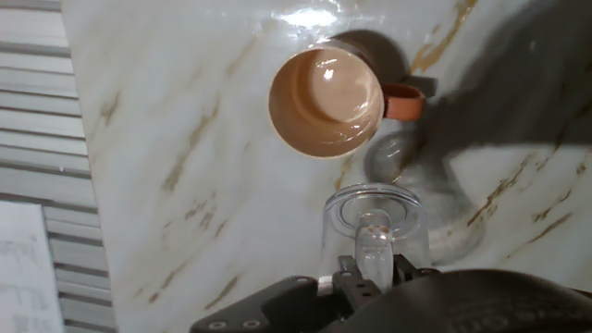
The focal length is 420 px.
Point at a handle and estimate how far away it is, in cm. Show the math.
Location: (403, 96)
Edges: (386, 102), (424, 102)
Size in the image = 424 - 386 = 38 px
Real size ≈ 2.8 cm
Distance = focal length × real size / size in the image = 420 × 2.8 / 38 = 30.9 cm
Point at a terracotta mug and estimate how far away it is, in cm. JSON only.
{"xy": [331, 102], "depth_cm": 38.7}
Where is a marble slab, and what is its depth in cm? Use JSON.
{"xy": [213, 195], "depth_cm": 45.7}
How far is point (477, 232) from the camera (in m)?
0.416
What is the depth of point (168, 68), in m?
0.416
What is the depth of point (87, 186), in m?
0.487
